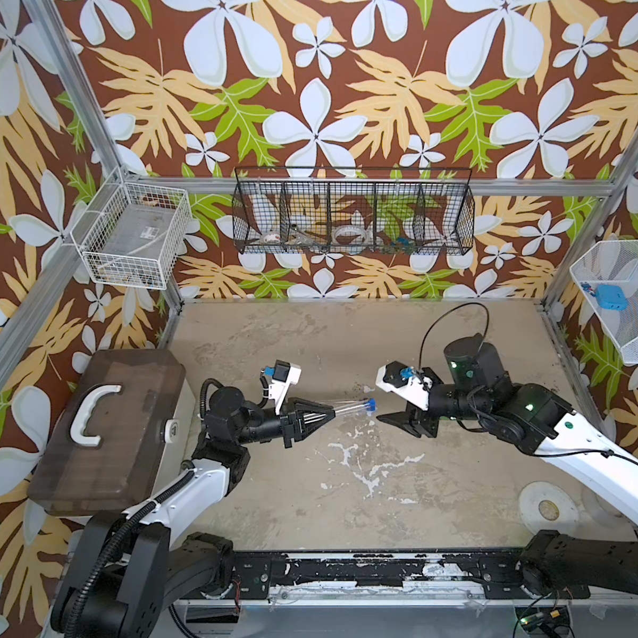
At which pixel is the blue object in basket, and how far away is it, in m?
(609, 296), 0.871 m
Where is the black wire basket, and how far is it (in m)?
(284, 211), 0.988 m
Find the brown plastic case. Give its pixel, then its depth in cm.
(105, 439), 72.2 cm
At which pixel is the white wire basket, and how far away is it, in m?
(132, 235), 0.872 m
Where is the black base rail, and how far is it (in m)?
(270, 574), 0.758 m
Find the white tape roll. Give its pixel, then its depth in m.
(542, 505), 0.838 m
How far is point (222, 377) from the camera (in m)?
1.05
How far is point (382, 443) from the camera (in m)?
0.93
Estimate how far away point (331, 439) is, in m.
0.94
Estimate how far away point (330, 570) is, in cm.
76.8
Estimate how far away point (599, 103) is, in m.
0.82
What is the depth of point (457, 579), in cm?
76.5
